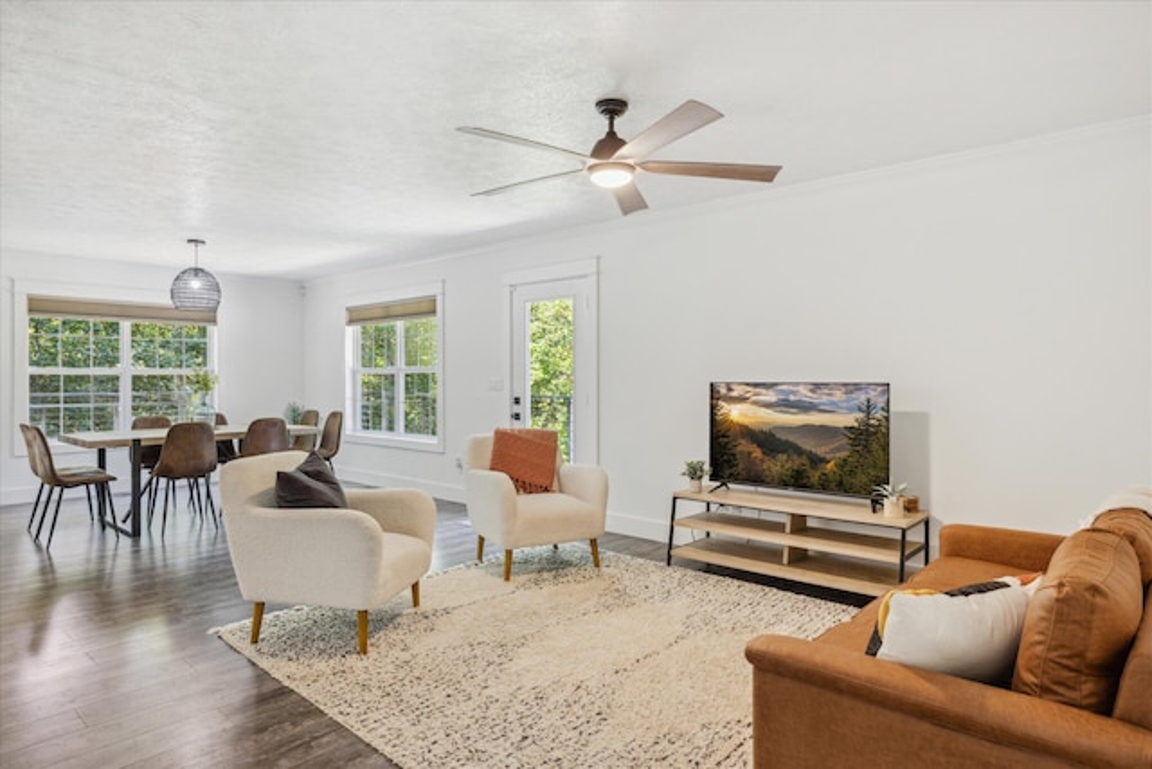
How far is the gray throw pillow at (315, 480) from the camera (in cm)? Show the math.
Opposite edges: (274, 494), (345, 494)
Physical size ≈ 31.3 cm
Size in pixels = 345 - 274 = 71 px
Focal length ≈ 700 px
Distance = focal length × physical size / size in pixels = 700 × 31.3 / 71 = 308.6 cm
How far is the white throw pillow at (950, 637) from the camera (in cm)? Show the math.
Opposite edges: (870, 635), (1021, 634)
Physical size ≈ 32.9 cm
Size in pixels = √((1021 - 870)² + (635 - 634)²) = 151 px
Distance = focal length × physical size / size in pixels = 700 × 32.9 / 151 = 152.5 cm
